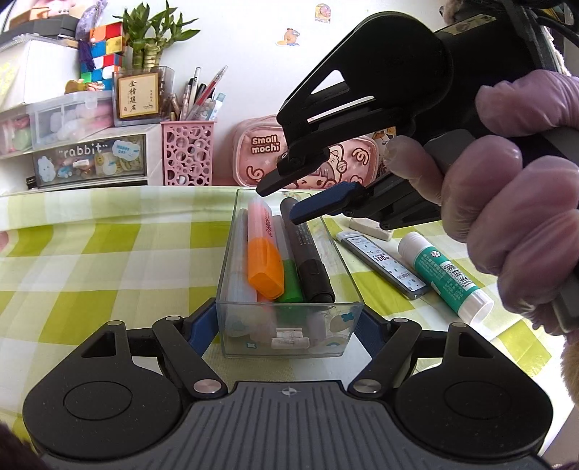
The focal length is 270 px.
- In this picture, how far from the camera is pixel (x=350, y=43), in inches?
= 3.4
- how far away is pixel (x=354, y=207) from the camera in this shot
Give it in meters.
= 0.170
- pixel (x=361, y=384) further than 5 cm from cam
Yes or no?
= Yes.
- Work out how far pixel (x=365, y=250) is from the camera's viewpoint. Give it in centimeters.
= 25.4
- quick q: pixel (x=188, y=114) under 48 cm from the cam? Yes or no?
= Yes.
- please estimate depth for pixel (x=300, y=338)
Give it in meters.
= 0.135
